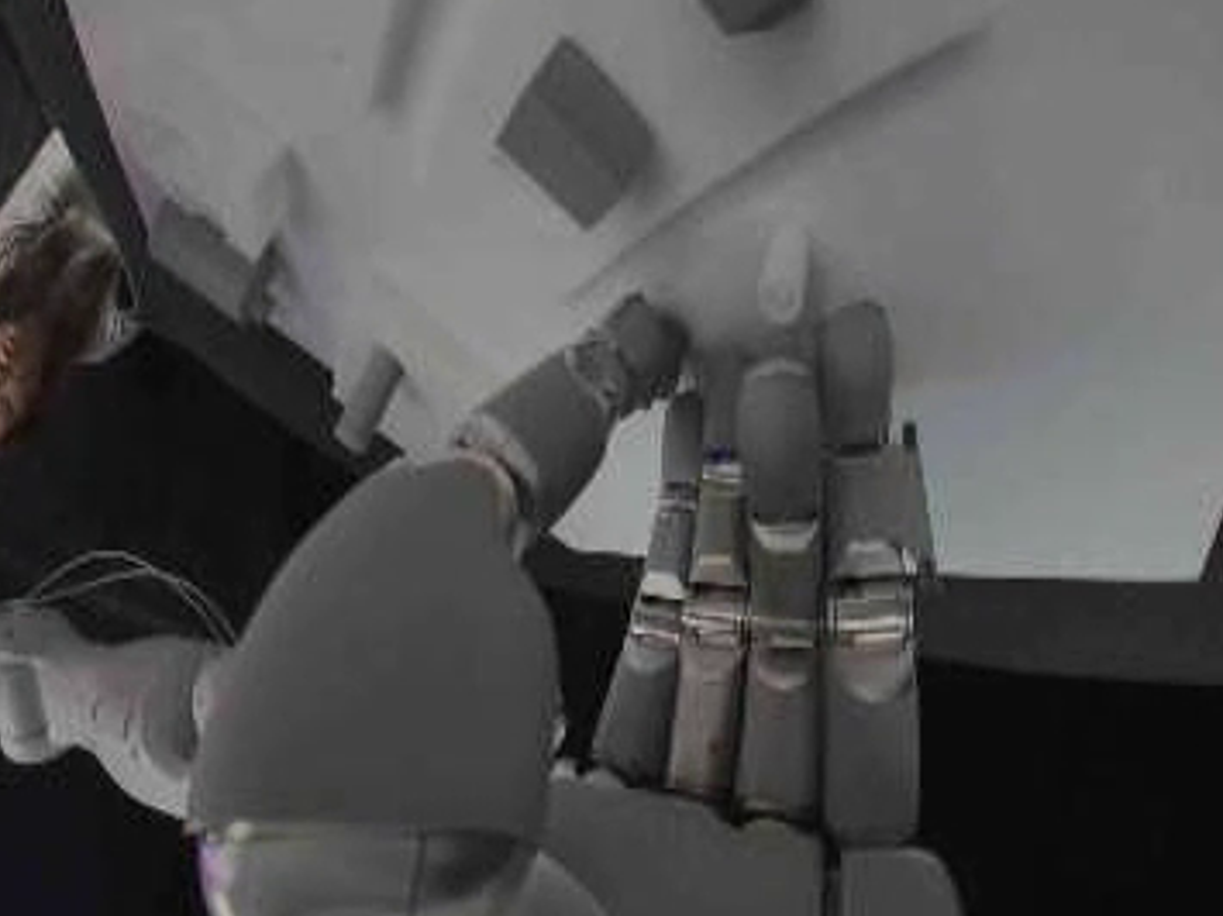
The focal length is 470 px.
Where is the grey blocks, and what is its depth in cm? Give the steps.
Location: (577, 132)
Edge pixels: (527, 84), (632, 189)
Span in pixels = √((632 - 527)² + (189 - 84)²) = 148 px
True span ≈ 2.2 cm
Depth = focal length · true span / span in pixels = 470 · 2.2 / 148 = 7.0 cm
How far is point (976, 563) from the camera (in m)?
0.140
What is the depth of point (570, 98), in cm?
6.4
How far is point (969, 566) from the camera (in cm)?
14.3
